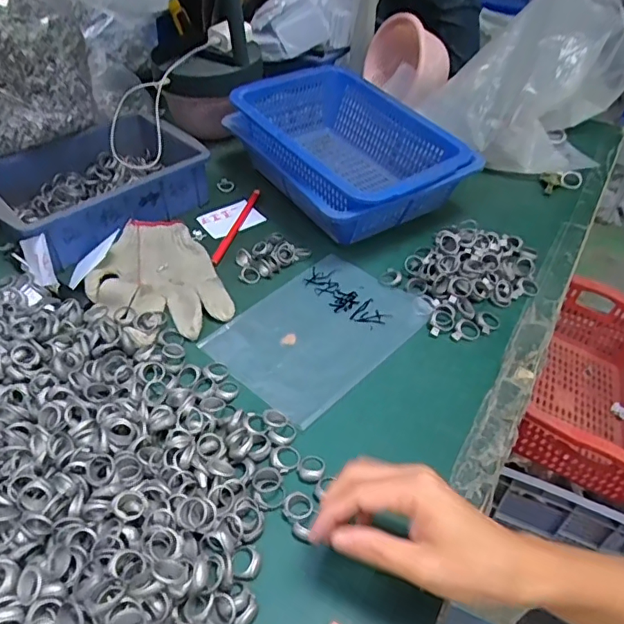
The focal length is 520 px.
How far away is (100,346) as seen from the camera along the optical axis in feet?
1.632

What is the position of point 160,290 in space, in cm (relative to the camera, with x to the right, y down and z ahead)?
(-16.2, -2.3, 56.3)

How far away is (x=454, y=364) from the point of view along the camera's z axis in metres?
0.501

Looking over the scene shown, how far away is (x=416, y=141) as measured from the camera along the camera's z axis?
0.705m

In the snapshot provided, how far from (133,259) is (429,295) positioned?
33.5 cm

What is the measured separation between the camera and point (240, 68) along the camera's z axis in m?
0.787

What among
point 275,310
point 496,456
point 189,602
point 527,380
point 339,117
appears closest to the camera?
point 189,602

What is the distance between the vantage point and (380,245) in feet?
2.069

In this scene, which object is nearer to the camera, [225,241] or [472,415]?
[472,415]

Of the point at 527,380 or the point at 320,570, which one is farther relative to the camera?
the point at 527,380

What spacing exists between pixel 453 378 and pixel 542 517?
617 millimetres

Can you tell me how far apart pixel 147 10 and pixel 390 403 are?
91.9cm

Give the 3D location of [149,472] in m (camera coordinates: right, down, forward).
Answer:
(-0.126, 0.124, 0.407)

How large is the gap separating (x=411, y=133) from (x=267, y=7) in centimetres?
44.5

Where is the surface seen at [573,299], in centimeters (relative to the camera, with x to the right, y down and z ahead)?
(57.8, -2.7, 115.6)

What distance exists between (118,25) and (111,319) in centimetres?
77.5

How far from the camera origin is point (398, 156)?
0.711m

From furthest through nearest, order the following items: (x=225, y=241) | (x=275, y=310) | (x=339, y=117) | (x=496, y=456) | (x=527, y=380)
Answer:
(x=339, y=117) → (x=225, y=241) → (x=275, y=310) → (x=527, y=380) → (x=496, y=456)

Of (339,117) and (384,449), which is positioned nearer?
(384,449)

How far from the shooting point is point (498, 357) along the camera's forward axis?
1.648 ft

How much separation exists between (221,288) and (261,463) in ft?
0.715

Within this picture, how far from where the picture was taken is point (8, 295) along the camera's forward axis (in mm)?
562

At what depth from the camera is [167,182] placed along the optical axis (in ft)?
2.144
